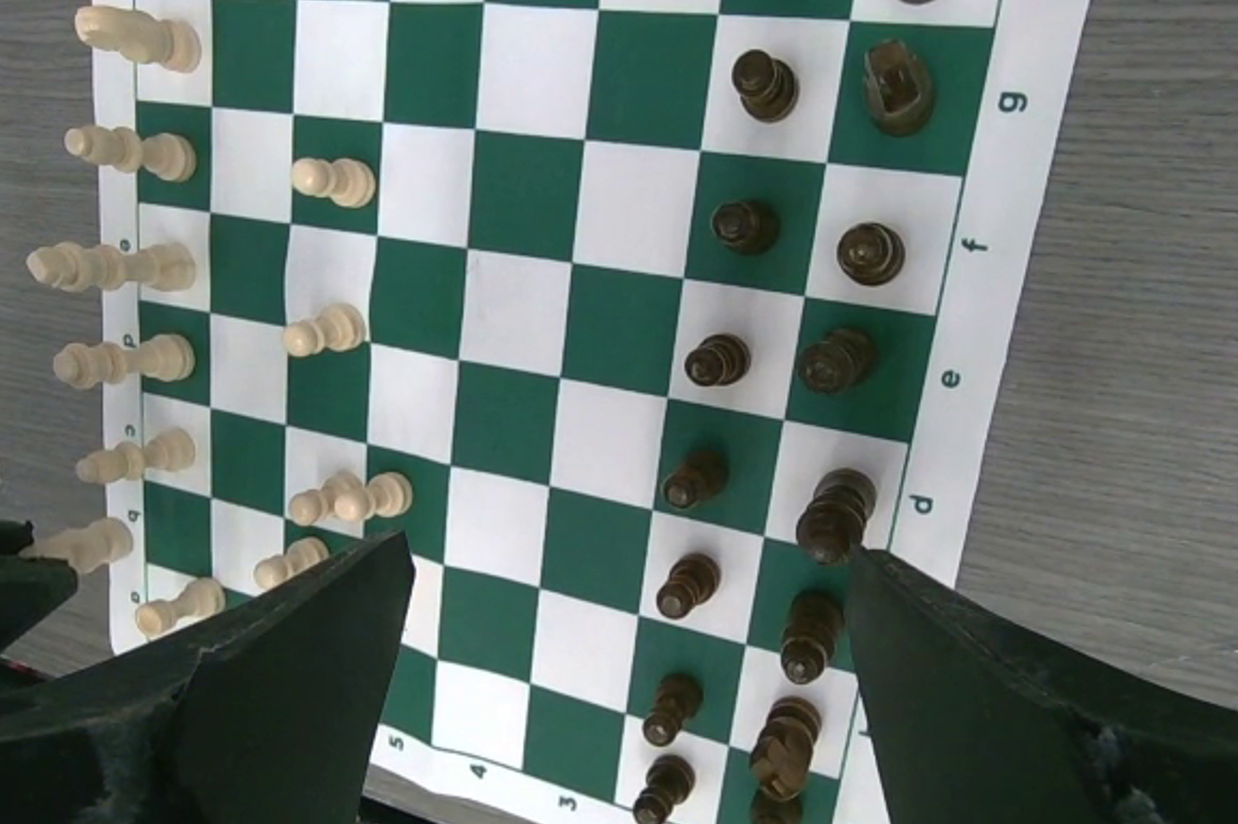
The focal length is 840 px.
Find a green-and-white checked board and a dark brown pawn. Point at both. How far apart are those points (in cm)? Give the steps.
Green-and-white checked board: at (541, 110), depth ≈ 25.8 cm
Dark brown pawn: at (670, 780), depth ≈ 27.7 cm
Gap in the image plane ≈ 21.7 cm
Depth gap = 27.7 - 25.8 = 1.9 cm
Straight-line distance = √(gap in the image plane² + depth gap²) = √(21.7² + 1.9²) = 21.8 cm
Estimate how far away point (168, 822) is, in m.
0.076
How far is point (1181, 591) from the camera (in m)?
0.225
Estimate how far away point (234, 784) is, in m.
0.088
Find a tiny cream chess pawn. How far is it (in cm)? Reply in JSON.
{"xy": [146, 39], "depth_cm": 27.8}
